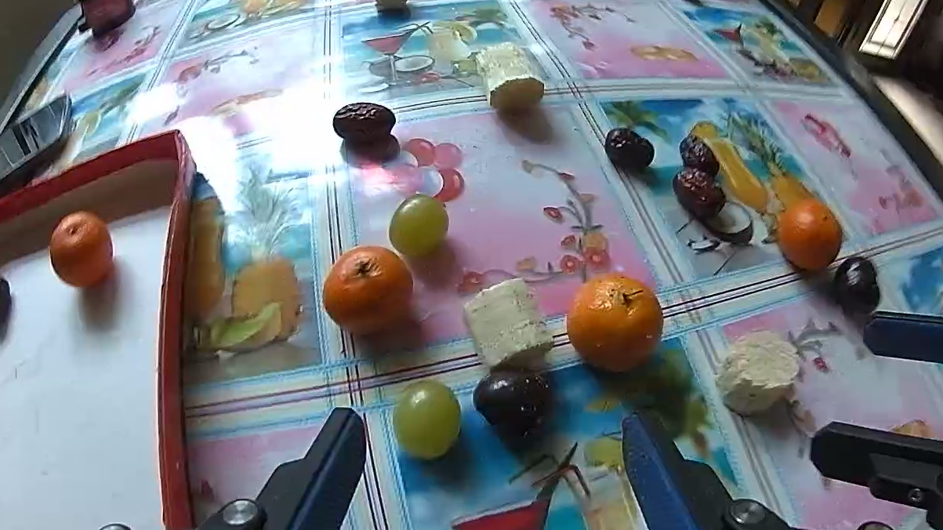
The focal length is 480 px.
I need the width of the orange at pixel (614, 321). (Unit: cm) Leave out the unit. 3.4
